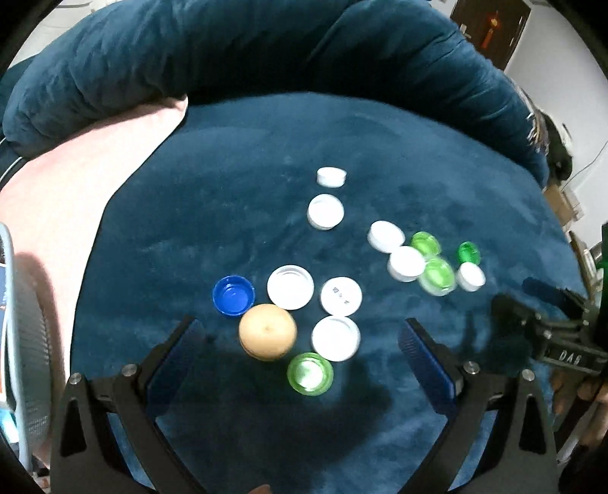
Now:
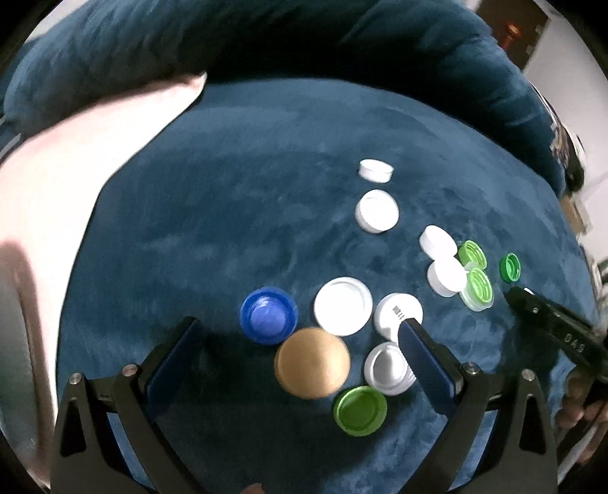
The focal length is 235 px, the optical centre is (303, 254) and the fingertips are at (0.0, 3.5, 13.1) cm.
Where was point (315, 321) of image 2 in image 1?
[269, 299]
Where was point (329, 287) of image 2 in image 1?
[278, 273]
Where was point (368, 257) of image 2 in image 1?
[316, 249]
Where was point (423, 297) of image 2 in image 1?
[365, 281]
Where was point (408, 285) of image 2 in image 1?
[351, 271]
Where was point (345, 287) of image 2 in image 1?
[292, 273]
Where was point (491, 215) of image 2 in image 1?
[452, 207]
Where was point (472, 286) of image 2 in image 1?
[428, 273]
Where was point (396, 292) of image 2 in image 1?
[338, 276]
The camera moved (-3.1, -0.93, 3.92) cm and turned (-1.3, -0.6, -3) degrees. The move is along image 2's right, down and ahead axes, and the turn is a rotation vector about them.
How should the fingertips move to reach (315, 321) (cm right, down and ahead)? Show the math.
In image 1: (269, 299)
Lens distortion: small
With the camera's turn undone = (269, 299) rotated by (1.3, 0.6, 3) degrees = (269, 292)
Parallax in x = 269 - 315 = -46 px
Pixels from centre = 269 - 303 = -34 px
Depth = (focal length * move right - pixels from centre * move ahead) / parallax = (235 * (-3.1) - (-34) * 3.92) / (-46) = (-728.5 - (-133.28)) / (-46) = -595.22 / (-46) = 12.9 cm
Right of the camera = (x - centre x) * depth / focal length = (315 - 303) * 12.9 / 235 = 0.7 cm
Down from the camera = (y - centre y) * depth / focal length = (321 - 254) * 12.9 / 235 = 3.7 cm
From the fingertips = (right, down, depth) - fingertips = (0.7, 3.7, 12.9) - (0.0, 3.5, 13.1) = (0.7, 0.2, -0.2) cm
Would the fingertips close on that exact spot? yes
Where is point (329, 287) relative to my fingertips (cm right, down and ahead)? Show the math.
In image 1: (278, 273)
Lens distortion: small
With the camera's turn undone = (278, 273) rotated by (1.3, 0.6, 3) degrees = (280, 266)
Parallax in x = 280 - 329 = -49 px
Pixels from centre = 280 - 303 = -23 px
Depth = (focal length * move right - pixels from centre * move ahead) / parallax = (235 * (-3.1) - (-23) * 3.92) / (-49) = (-728.5 - (-90.16)) / (-49) = -638.34 / (-49) = 13.0 cm
Right of the camera = (x - centre x) * depth / focal length = (329 - 303) * 13.0 / 235 = 1.4 cm
Down from the camera = (y - centre y) * depth / focal length = (287 - 254) * 13.0 / 235 = 1.8 cm
From the fingertips = (right, down, depth) - fingertips = (1.4, 1.8, 13.0) - (0.0, 3.5, 13.1) = (1.4, -1.7, -0.1) cm
Would the fingertips close on that exact spot? maybe
